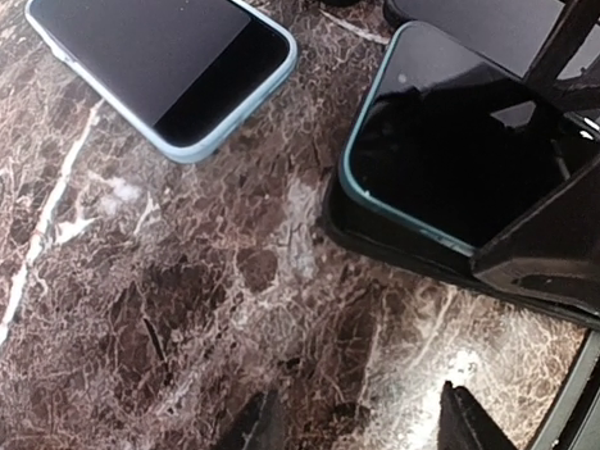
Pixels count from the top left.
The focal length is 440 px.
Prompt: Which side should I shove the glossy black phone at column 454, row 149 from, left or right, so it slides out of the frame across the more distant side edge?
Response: Right.

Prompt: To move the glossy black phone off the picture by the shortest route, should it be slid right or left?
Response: Right.

